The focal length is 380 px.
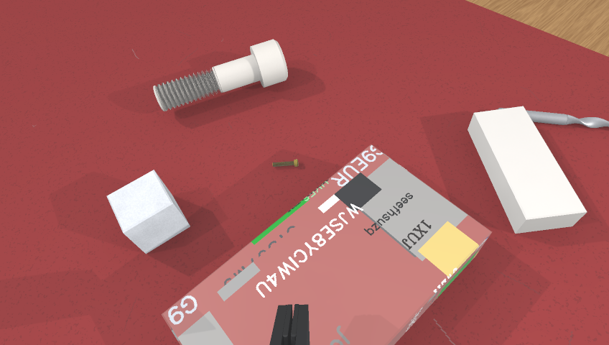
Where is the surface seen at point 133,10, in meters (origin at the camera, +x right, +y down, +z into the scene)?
(-0.170, -0.160, 0.376)

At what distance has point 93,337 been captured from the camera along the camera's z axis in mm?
196

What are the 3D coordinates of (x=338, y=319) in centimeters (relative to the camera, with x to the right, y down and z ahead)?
(1.4, 6.2, 16.0)

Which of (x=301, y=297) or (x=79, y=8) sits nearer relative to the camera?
(x=301, y=297)

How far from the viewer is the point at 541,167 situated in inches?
8.17

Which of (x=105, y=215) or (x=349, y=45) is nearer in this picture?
(x=105, y=215)

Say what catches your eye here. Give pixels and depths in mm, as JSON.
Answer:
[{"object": "block", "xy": [524, 171], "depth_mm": 207}, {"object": "cube", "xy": [147, 212], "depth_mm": 202}, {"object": "bolt", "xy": [286, 163], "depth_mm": 244}, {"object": "box", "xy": [338, 263], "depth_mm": 174}]

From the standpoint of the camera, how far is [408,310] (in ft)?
0.524

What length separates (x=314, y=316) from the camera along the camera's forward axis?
0.531 ft

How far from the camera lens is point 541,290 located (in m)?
0.188

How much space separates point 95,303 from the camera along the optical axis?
0.206 meters

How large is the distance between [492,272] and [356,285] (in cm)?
7.8

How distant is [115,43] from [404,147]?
0.909 ft

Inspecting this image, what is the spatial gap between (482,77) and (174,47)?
9.97 inches

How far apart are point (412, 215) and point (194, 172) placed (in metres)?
0.144

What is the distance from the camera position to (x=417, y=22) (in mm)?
320

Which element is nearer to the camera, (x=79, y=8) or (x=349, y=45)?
(x=349, y=45)

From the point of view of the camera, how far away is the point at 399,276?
0.552 ft
